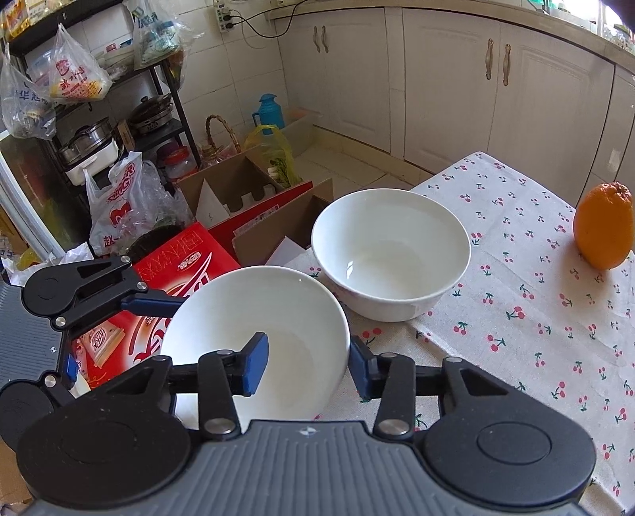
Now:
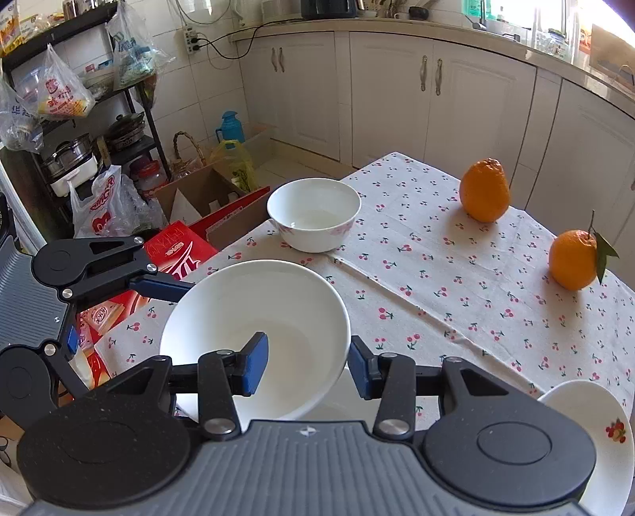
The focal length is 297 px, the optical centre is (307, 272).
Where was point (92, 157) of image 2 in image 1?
[112, 142]
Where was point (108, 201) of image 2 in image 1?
[128, 191]
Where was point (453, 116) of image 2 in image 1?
[522, 112]
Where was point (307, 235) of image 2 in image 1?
[383, 305]
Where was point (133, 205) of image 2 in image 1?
[155, 196]
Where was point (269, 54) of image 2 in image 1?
[311, 33]
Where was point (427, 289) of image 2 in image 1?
[544, 387]
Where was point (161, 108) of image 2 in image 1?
[190, 91]
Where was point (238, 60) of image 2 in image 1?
[277, 39]
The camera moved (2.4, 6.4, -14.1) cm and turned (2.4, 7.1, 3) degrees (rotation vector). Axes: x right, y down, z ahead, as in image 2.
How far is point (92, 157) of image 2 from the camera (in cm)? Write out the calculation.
In image 1: (112, 142)
Lens distortion: too large to triangulate
Depth by eye ≈ 94.9 cm
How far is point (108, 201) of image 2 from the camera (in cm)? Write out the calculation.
In image 1: (128, 191)
Lens distortion: too large to triangulate
Depth by eye ≈ 92.8 cm
